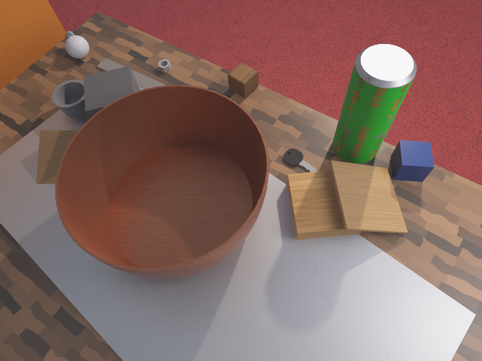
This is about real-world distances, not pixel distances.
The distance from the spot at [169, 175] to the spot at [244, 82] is 6 inches.
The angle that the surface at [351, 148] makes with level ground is 90 deg.
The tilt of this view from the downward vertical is 29 deg.
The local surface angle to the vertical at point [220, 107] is 5 deg.
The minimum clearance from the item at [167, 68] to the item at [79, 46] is 4 inches.
